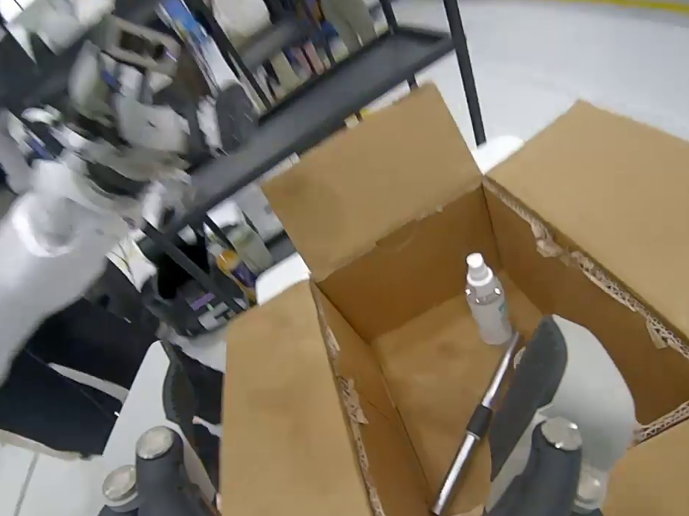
Does the bottle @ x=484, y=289 have to shift right or left so it's in the horizontal middle of the photo? Left
At a 9.3 cm opening, is the bottle narrow enough for the gripper fingers? Yes
